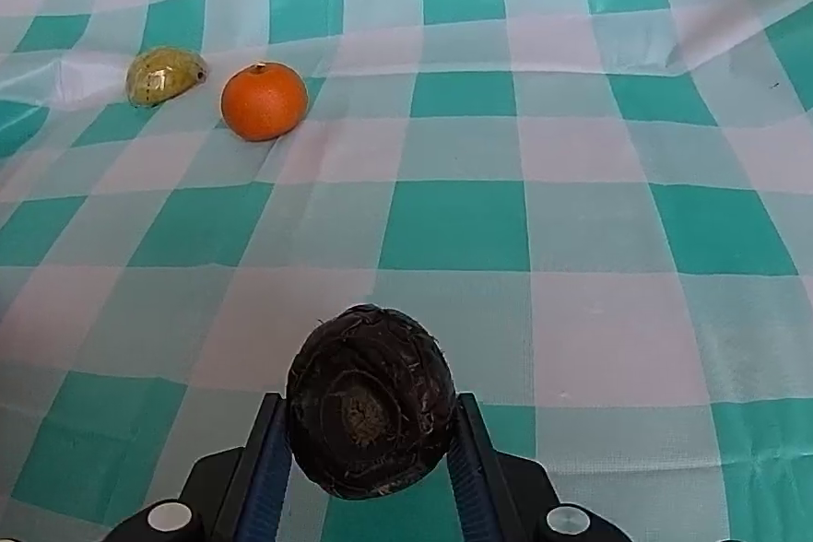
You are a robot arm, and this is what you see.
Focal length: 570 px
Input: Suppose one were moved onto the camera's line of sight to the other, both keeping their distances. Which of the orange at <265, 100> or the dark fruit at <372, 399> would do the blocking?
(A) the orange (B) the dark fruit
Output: (B)
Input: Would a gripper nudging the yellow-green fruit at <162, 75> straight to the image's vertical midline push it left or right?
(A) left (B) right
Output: (B)
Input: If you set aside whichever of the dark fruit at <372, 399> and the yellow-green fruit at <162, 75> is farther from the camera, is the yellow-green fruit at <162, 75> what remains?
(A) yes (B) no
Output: (B)
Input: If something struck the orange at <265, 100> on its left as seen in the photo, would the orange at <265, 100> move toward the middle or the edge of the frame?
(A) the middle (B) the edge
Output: (A)
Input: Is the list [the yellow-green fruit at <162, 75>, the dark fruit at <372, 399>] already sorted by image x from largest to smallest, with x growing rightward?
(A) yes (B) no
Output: (B)
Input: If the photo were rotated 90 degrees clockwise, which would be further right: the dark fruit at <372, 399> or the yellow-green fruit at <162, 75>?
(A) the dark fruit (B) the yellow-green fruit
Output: (B)
